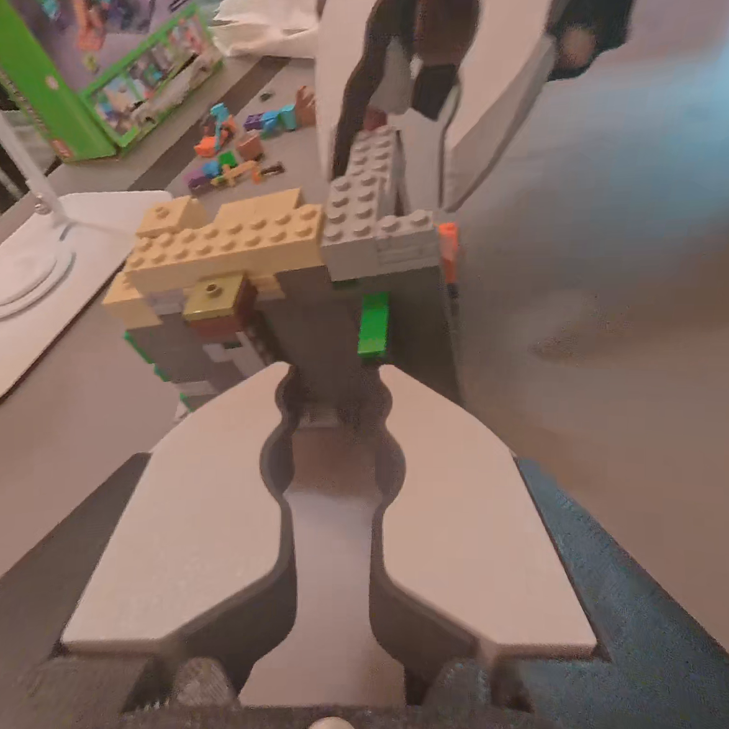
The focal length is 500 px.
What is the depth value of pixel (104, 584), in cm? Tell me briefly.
Approximately 6.5 cm.

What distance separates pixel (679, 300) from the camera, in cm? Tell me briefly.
Close to 21.7 cm.

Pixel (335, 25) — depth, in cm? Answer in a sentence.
It's about 19.5 cm away.

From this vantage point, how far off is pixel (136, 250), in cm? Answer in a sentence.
The camera is 16.2 cm from pixel (136, 250).

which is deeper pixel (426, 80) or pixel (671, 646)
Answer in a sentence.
Pixel (426, 80) is more distant.

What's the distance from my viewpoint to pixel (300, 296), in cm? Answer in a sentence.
Its depth is about 15.5 cm.

